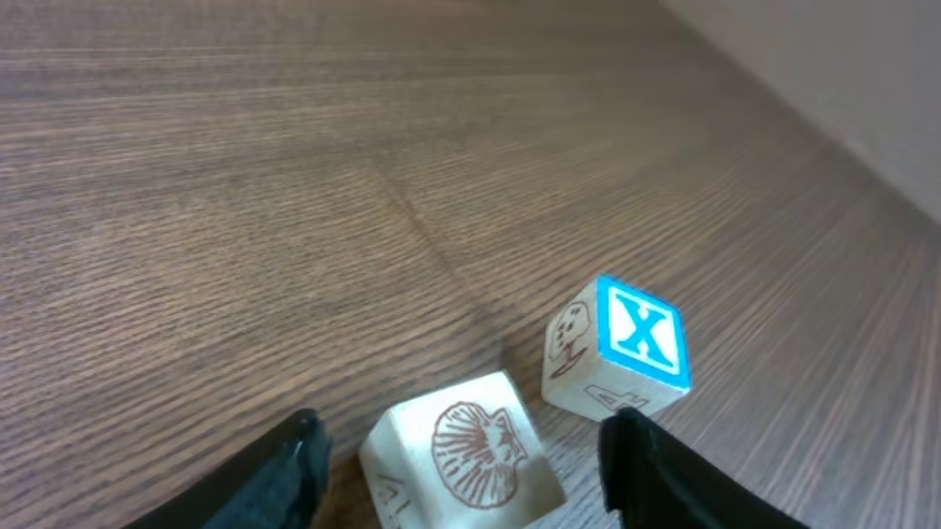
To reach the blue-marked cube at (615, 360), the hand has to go right.
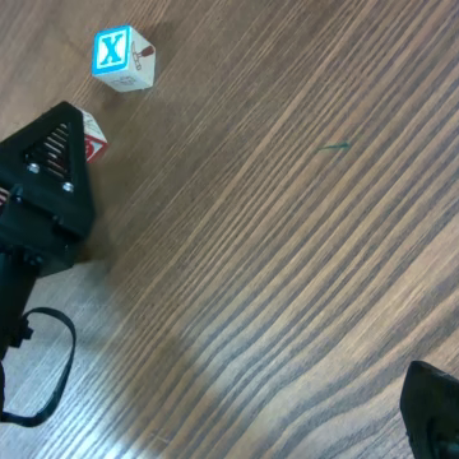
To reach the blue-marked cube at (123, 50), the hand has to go left.
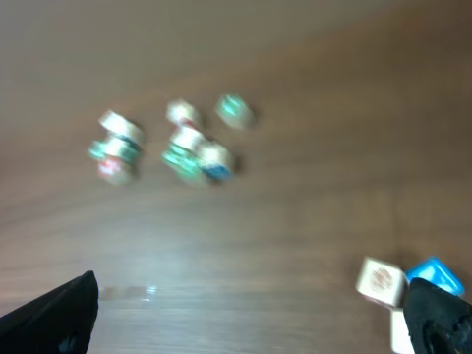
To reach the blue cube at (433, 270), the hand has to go right.
